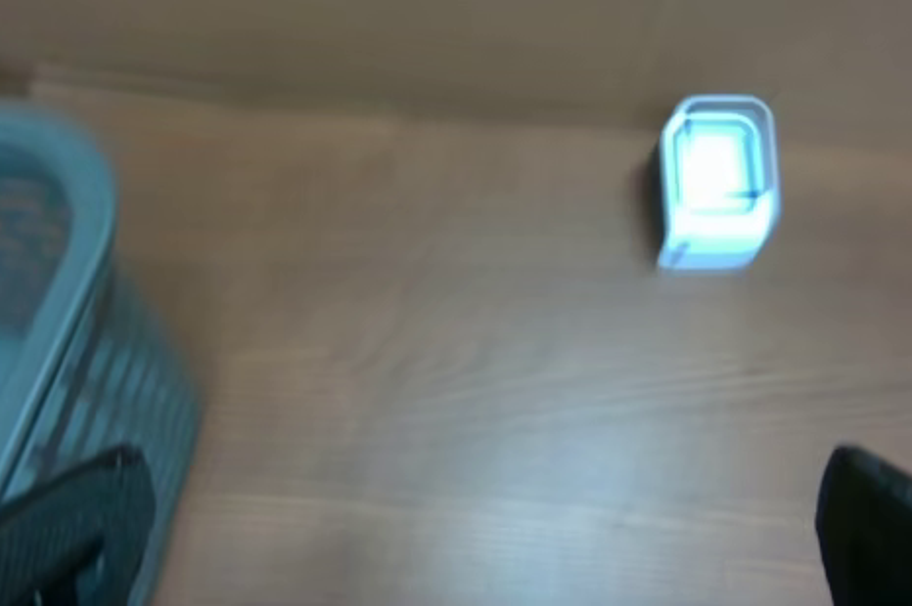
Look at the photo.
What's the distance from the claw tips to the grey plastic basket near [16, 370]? About 240 millimeters
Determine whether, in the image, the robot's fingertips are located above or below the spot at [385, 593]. Above
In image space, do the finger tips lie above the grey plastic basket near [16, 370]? No
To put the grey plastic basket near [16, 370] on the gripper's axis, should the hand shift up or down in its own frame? Down
